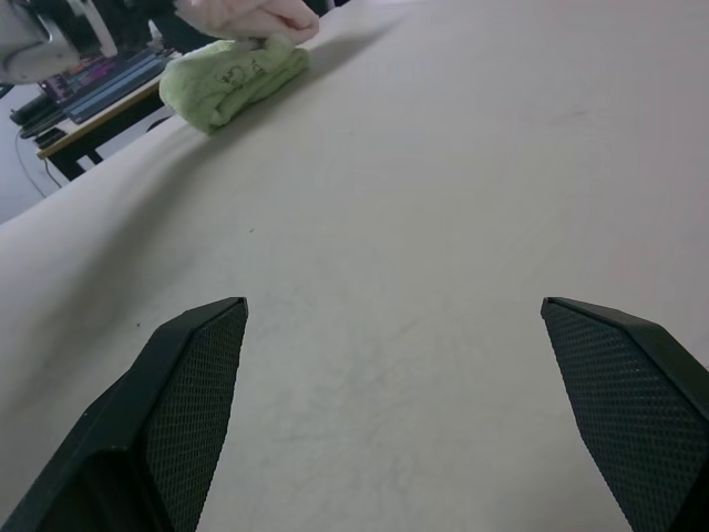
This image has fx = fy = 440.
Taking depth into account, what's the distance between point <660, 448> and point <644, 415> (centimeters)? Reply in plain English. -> The segment joining point <660, 448> and point <644, 415> has a length of 0.5cm.
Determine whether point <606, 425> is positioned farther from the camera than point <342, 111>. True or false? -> false
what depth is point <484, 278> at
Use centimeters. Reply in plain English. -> The range from the camera to point <484, 278> is 18.2cm.
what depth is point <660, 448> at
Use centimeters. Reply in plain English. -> Point <660, 448> lies at roughly 6.5cm from the camera.
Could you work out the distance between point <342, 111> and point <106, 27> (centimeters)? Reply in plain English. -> The 3D distance between point <342, 111> and point <106, 27> comes to 22.3cm.
